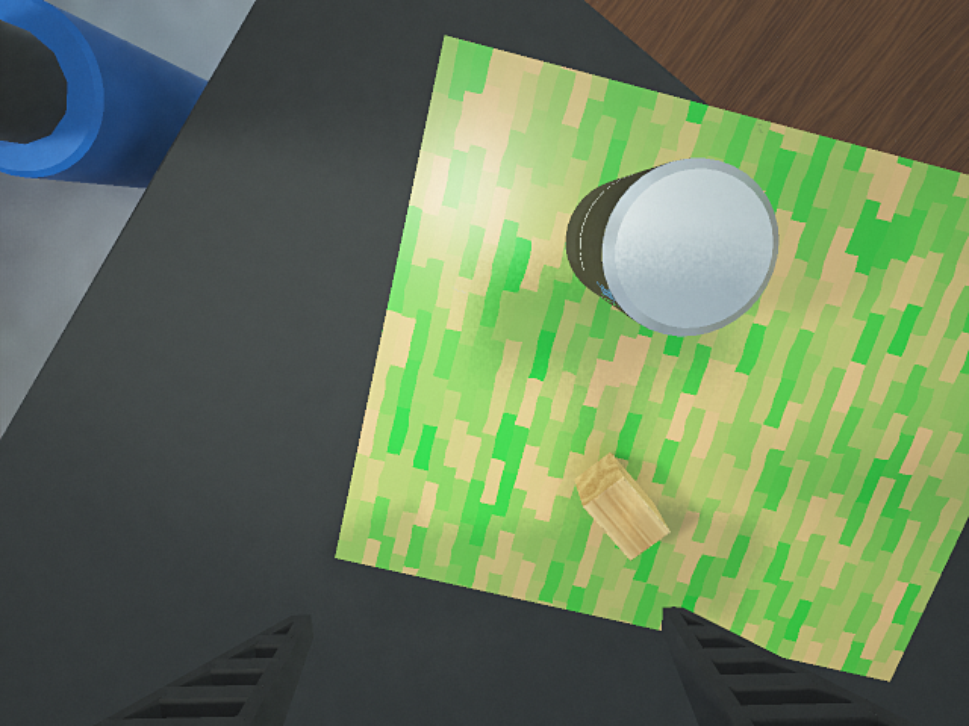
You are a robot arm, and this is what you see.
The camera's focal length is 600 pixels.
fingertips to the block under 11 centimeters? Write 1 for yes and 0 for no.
0
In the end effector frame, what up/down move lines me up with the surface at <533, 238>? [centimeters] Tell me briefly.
9 centimeters up in the wrist view.
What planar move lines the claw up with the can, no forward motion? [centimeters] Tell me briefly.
7 centimeters to the right and 9 centimeters up to line up with the can.
